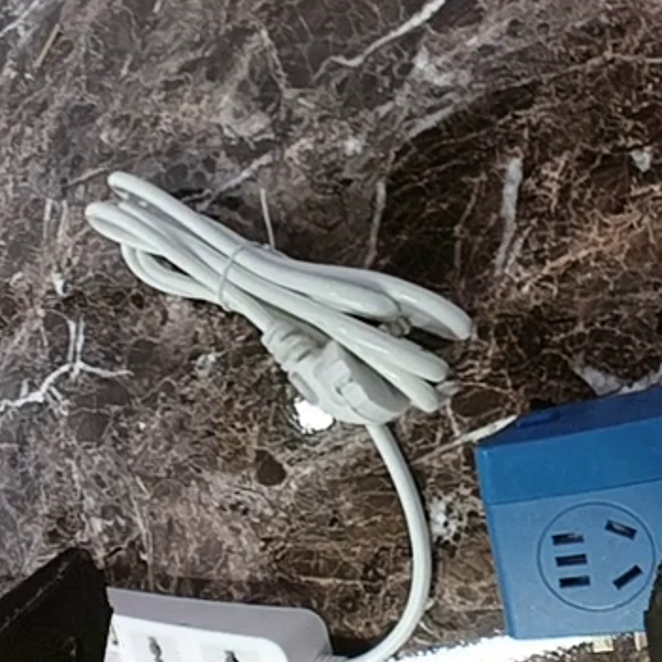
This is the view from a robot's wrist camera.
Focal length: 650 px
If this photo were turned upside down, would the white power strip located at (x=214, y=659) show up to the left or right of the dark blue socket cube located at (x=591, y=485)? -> Right.
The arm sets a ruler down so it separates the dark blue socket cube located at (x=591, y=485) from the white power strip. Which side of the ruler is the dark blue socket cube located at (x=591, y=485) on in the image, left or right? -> Right.
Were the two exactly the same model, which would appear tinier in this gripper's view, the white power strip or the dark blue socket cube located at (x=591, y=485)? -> The white power strip.
